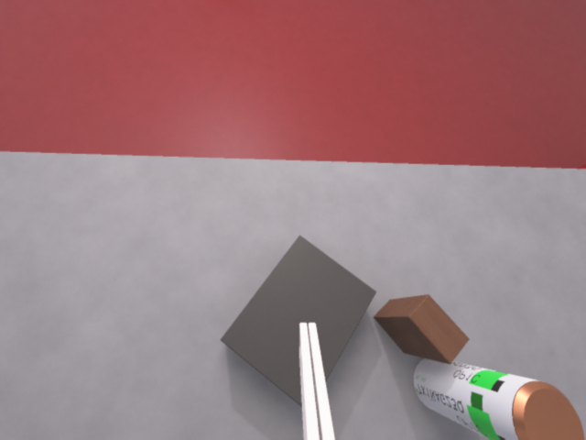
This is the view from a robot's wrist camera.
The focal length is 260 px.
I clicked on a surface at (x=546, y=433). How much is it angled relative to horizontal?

Approx. 0°.

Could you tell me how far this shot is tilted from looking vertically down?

Approx. 22°.

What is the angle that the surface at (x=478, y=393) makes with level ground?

Approx. 90°.

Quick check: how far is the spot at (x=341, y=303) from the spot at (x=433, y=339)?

Approx. 8.9 centimeters.

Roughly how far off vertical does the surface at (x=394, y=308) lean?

Approx. 0°.

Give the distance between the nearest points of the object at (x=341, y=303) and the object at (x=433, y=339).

Approx. 2.5 centimeters.

